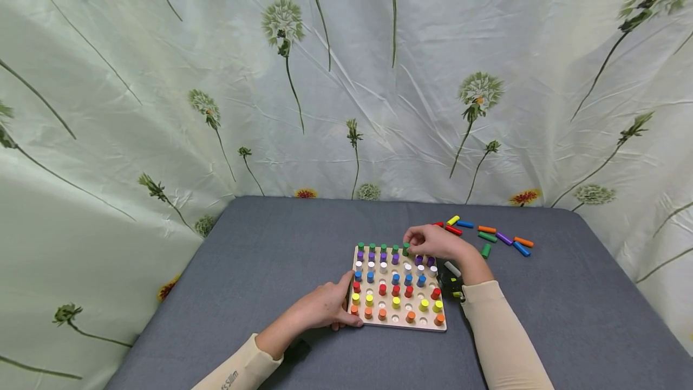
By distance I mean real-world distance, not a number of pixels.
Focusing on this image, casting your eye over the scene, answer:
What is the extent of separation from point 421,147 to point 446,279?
1.121ft

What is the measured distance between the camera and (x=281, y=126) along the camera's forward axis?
2.004ft

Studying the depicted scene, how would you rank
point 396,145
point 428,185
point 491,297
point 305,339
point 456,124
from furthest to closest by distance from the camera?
point 428,185, point 396,145, point 456,124, point 305,339, point 491,297

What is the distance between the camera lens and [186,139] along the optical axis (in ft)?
2.05

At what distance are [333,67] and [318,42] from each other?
53 mm

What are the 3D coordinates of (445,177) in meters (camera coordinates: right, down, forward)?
(0.254, -0.053, 0.678)

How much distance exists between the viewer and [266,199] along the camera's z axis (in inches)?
31.20

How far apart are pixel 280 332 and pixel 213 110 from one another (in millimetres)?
544

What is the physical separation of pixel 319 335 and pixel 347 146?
0.46 metres

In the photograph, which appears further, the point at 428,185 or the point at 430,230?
the point at 428,185

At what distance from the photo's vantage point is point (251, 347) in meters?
0.40

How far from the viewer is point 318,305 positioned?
1.431ft

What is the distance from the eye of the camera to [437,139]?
59.8cm

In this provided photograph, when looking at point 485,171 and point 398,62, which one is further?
point 485,171

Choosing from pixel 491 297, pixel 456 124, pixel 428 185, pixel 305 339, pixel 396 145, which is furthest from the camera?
pixel 428 185

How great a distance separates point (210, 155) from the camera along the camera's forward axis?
0.70 metres

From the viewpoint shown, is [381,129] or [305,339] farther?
[381,129]

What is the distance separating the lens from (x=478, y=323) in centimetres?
42.3

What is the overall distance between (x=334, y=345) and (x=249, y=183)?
53.1 cm

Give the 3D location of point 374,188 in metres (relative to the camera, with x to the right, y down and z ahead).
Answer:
(0.071, -0.021, 0.731)

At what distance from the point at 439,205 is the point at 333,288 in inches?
16.67

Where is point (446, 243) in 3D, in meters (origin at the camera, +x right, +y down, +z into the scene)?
(0.188, 0.105, 0.493)

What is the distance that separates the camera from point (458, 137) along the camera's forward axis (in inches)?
22.72
